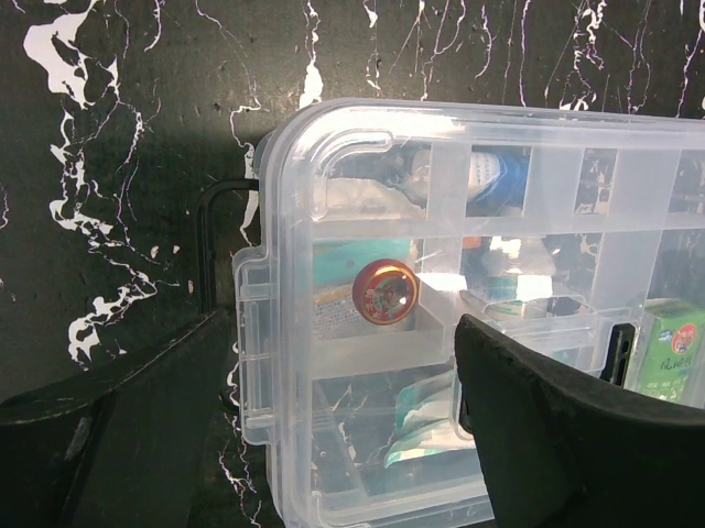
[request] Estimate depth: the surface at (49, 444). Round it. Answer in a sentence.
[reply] The camera is separated from the surface at (49, 444) by 6 centimetres.
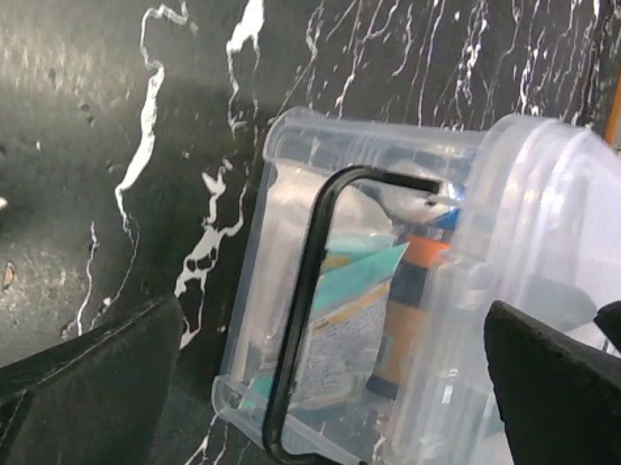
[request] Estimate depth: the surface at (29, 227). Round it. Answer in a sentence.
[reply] The camera is separated from the surface at (29, 227) by 17 centimetres.
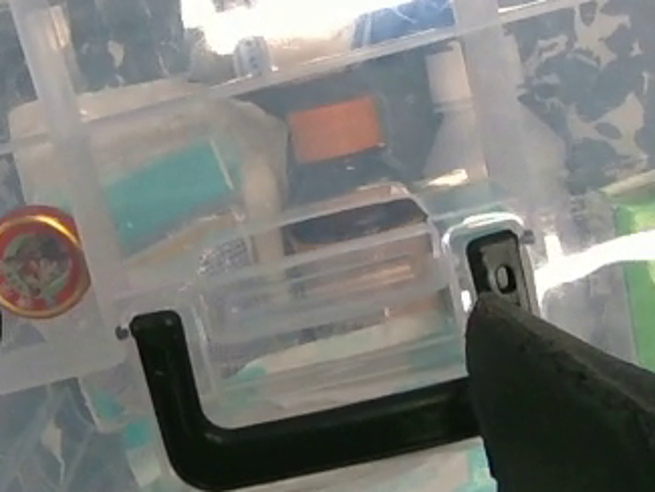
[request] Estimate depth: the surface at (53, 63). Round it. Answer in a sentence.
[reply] The camera is separated from the surface at (53, 63) by 15 centimetres.
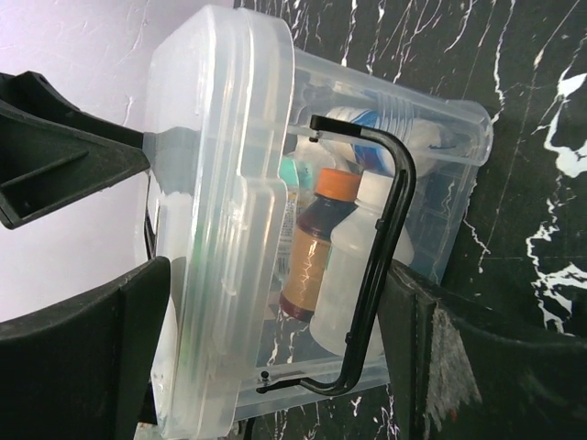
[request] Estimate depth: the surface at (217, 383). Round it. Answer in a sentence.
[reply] The camera is separated from the surface at (217, 383) by 13 centimetres.
